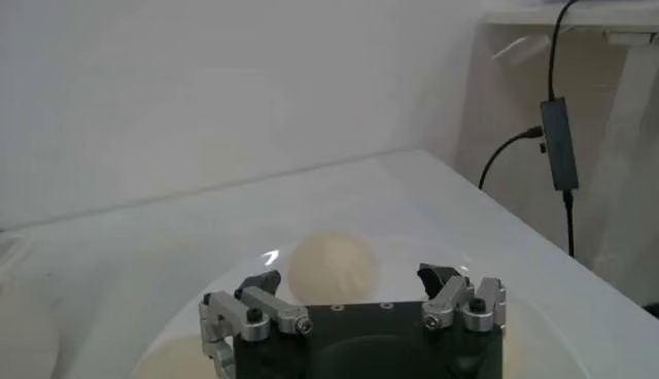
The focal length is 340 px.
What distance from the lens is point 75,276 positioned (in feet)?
1.39

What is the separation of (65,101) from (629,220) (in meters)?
0.79

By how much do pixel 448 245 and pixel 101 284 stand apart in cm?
41.1

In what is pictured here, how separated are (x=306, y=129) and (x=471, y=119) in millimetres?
318

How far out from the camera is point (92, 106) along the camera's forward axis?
455 millimetres

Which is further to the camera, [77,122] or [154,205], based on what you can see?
[154,205]

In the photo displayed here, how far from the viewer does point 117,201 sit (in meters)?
0.53

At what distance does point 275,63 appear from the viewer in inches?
19.62

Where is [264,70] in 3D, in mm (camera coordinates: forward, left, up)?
(498, 101, 180)

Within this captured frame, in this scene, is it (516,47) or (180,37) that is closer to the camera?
(180,37)

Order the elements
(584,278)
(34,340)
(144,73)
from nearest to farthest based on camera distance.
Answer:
(34,340), (584,278), (144,73)

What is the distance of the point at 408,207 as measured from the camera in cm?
46.7

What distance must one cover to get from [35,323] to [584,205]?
650 millimetres

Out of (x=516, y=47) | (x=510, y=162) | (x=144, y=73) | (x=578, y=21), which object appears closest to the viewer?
(x=578, y=21)

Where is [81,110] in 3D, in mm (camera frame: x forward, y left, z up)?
(454, 338, 111)

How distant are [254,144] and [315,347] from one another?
45.3 cm

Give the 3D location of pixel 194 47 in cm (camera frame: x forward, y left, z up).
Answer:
(45.8, 18.8, 19.6)

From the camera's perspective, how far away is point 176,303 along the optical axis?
0.36m

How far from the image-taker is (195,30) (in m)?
0.45

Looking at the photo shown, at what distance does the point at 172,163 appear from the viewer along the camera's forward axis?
0.53m

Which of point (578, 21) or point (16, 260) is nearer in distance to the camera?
point (578, 21)

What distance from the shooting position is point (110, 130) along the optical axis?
0.48 m

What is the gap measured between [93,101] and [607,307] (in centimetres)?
62.0
